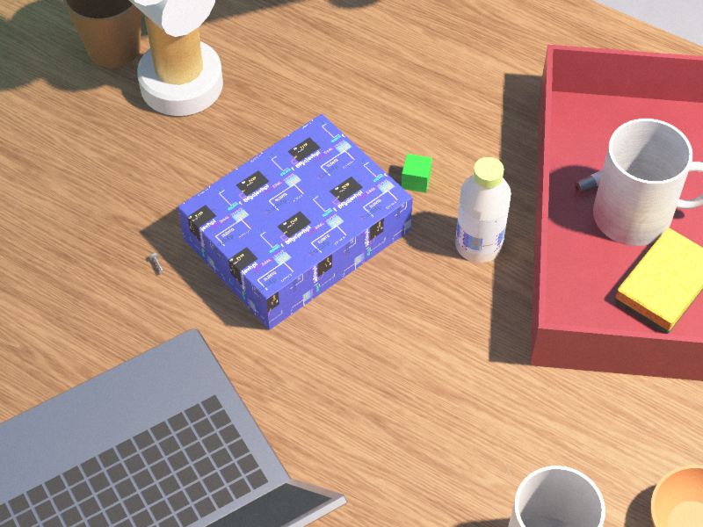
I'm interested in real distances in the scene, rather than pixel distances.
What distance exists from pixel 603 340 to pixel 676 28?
5.486ft

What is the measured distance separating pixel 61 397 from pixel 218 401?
0.159 metres

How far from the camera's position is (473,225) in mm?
1414

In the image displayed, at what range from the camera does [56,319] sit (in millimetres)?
1429

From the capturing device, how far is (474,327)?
56.00 inches

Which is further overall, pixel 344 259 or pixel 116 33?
pixel 116 33

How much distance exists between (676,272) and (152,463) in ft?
1.898

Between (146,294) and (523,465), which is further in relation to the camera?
(146,294)

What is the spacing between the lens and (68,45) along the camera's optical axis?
164.5 centimetres

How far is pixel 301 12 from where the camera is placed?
65.94 inches

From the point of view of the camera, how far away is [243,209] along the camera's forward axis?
56.33 inches

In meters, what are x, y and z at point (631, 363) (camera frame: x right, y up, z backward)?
(0.284, -0.101, -1.371)

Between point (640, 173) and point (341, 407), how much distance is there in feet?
1.421

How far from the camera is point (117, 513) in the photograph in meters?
1.293

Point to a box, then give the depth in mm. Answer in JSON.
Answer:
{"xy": [295, 220], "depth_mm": 1423}

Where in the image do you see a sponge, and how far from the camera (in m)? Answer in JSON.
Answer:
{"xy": [664, 281], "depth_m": 1.421}

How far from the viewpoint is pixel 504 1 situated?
168.5 cm

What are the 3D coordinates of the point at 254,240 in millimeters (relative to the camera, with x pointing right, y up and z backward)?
(-101, 24, -1409)

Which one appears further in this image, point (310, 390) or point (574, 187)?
point (574, 187)
